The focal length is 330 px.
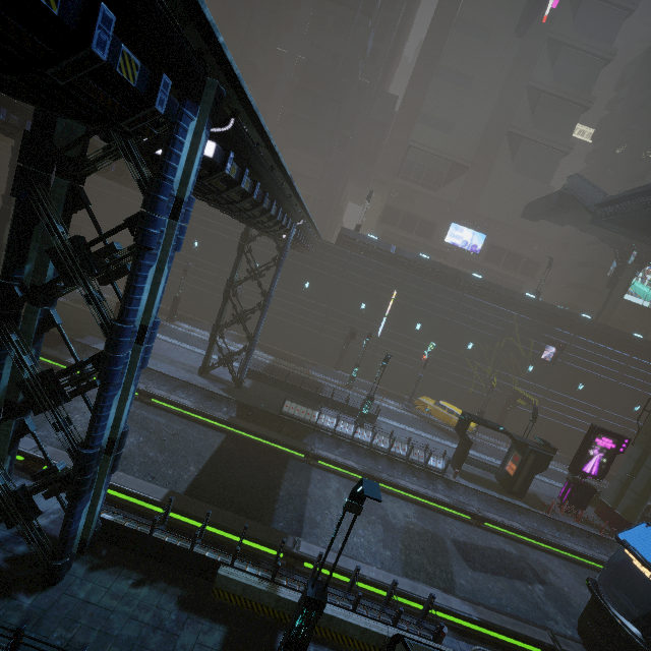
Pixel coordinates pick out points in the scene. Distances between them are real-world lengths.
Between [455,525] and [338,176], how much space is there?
1686 inches

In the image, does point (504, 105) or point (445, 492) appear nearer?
point (445, 492)

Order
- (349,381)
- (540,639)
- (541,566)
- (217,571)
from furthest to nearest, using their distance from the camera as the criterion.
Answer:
(349,381), (541,566), (540,639), (217,571)

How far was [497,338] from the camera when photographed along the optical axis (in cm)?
3303

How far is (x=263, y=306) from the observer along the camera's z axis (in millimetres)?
20438

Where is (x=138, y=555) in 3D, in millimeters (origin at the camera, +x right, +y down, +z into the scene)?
(-5228, 6453, 9117)

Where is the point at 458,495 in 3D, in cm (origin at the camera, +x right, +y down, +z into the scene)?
(803, 1031, 1969)

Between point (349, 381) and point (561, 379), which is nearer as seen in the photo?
point (349, 381)

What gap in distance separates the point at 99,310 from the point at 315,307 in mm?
27071

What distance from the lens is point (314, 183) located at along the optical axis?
4578 cm

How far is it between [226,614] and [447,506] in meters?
13.9

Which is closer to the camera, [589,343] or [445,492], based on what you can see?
[445,492]

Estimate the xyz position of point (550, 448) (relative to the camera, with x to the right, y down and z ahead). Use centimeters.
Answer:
(1423, 774, 2056)

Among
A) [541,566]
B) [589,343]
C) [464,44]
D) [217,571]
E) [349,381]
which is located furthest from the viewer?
[464,44]

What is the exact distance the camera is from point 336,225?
171ft

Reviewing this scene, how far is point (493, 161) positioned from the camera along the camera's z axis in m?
44.7

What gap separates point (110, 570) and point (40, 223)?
8.73 meters

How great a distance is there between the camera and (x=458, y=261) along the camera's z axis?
46.7 m

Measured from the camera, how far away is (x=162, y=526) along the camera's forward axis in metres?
9.79

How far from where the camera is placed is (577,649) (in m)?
11.8

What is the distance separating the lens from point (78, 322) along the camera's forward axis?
74.1 ft

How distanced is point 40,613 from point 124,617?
1.72m

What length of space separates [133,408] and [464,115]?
5137cm
